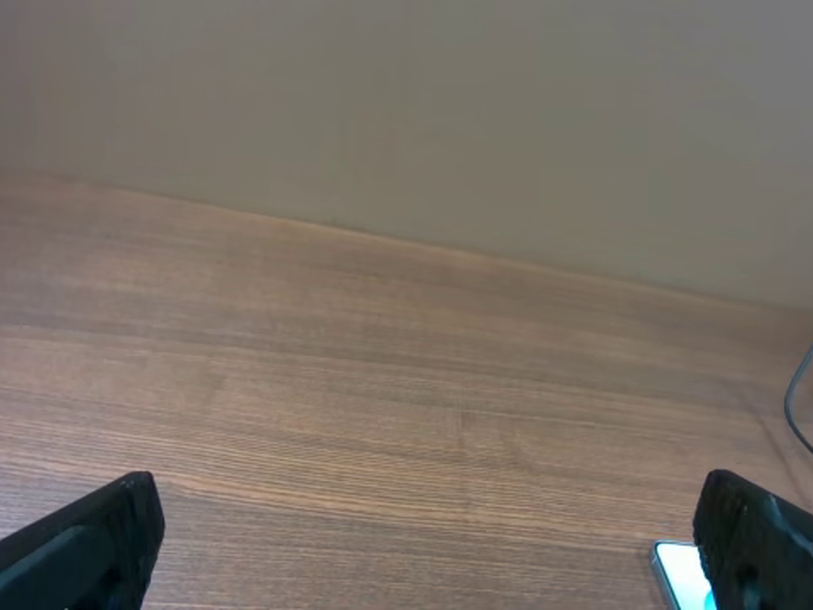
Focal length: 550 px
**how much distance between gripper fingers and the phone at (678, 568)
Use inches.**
I'd put it at 10.7 inches.

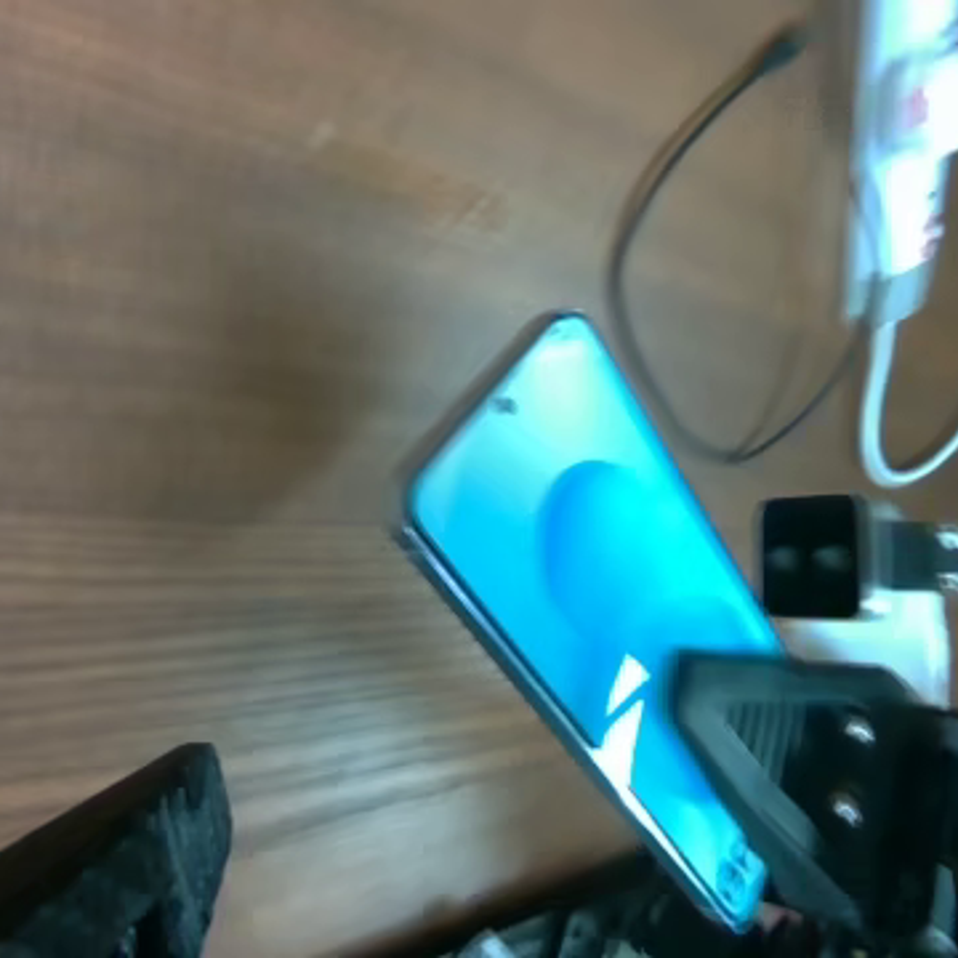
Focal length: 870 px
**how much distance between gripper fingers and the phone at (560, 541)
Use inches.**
I'd put it at 3.5 inches.

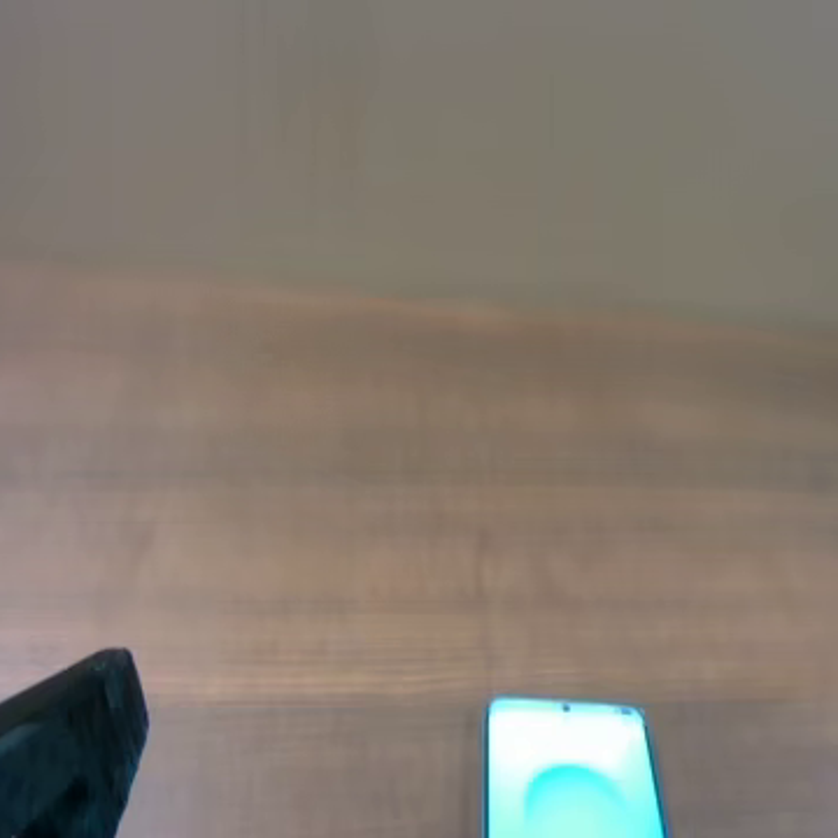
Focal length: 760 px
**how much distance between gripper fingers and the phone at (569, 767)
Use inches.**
I'd put it at 8.8 inches.

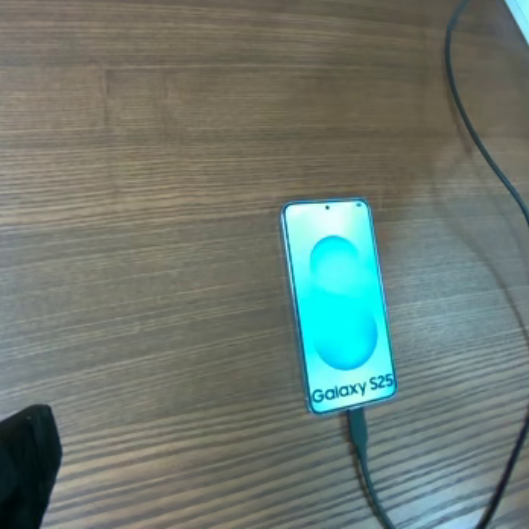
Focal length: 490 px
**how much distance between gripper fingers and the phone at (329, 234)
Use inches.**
I'd put it at 10.2 inches.

